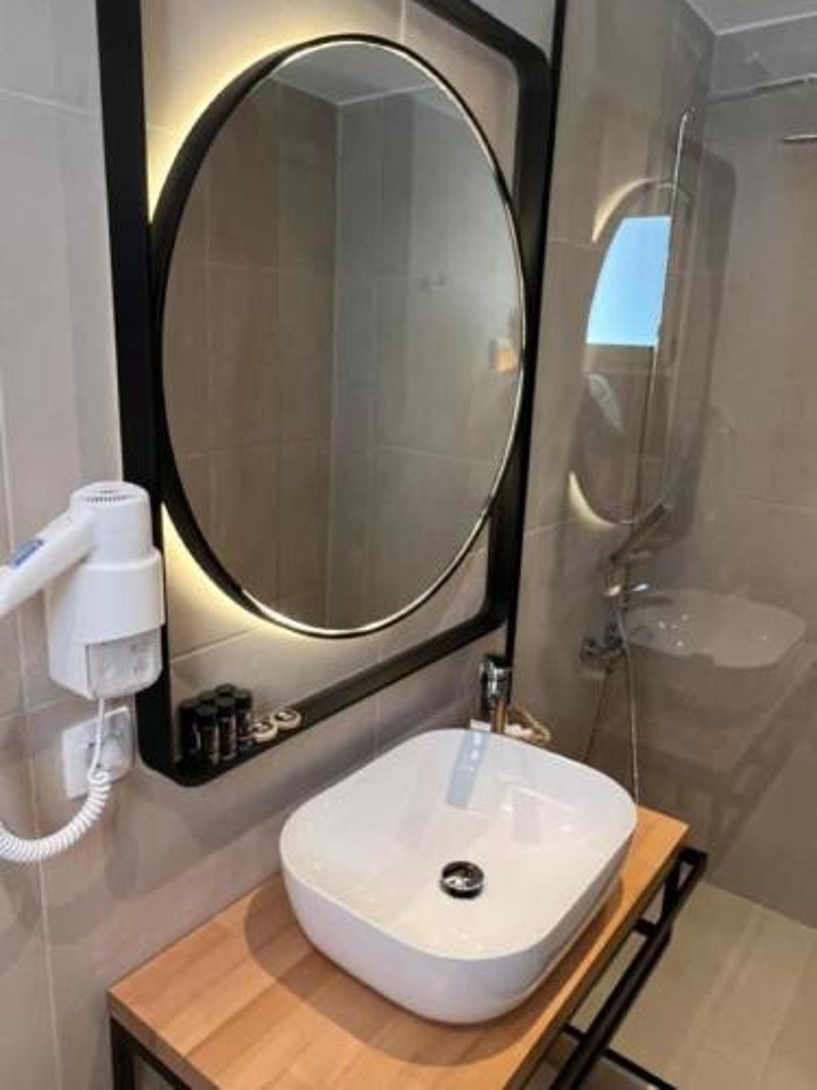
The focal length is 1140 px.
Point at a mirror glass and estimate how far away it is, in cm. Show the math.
Location: (338, 338)
Edge pixels: (330, 631), (351, 42)
Size in pixels = sqrt((351 - 330)^2 + (631 - 42)^2) = 589 px
True size: about 62.5 cm
Distance = focal length * true size / size in pixels = 1140 * 62.5 / 589 = 121.0 cm
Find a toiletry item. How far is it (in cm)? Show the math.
Location: (227, 727)
Edge pixels: (225, 696), (227, 761)
Size in pixels = sqrt((227 - 225)^2 + (761 - 696)^2) = 65 px
True size: about 6.4 cm
Distance = focal length * true size / size in pixels = 1140 * 6.4 / 65 = 112.2 cm
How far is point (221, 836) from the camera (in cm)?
116.6
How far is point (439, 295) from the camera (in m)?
1.342
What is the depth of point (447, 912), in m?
1.178
